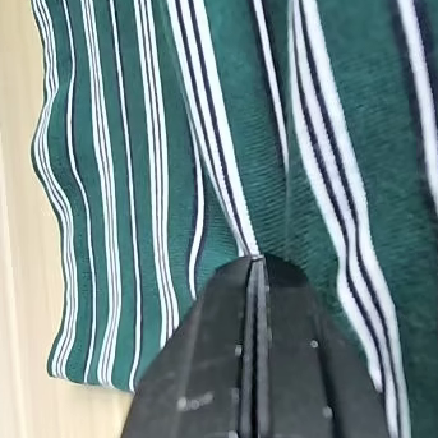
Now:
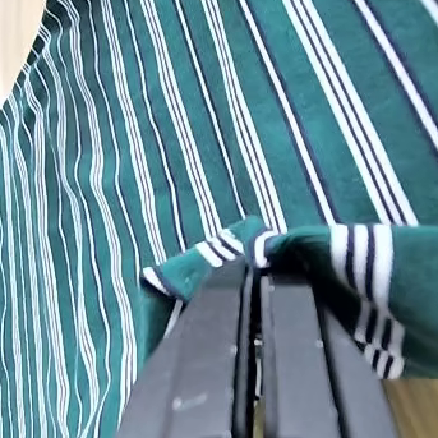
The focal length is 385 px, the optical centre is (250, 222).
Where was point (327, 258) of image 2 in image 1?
moved
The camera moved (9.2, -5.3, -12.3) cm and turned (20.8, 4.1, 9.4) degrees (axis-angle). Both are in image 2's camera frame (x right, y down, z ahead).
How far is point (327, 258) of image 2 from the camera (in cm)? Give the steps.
Match in image 1: it moved, so can't triangulate
Estimated depth ≈ 8.8 cm
